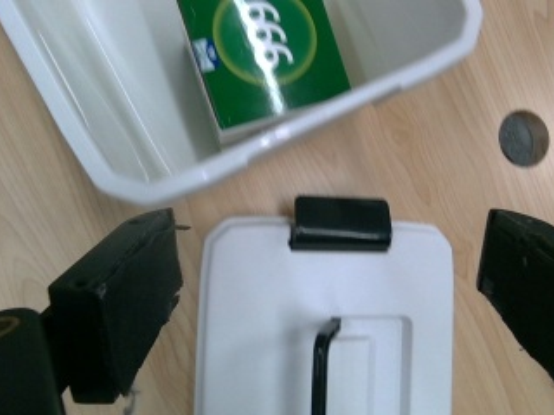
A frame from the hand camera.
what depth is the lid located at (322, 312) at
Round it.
25cm

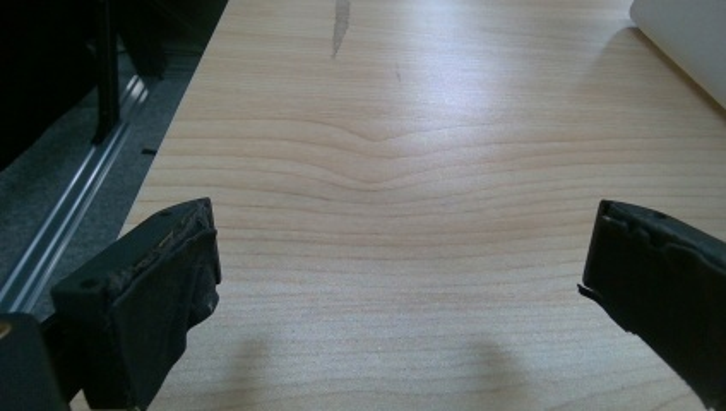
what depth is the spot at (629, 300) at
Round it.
8cm

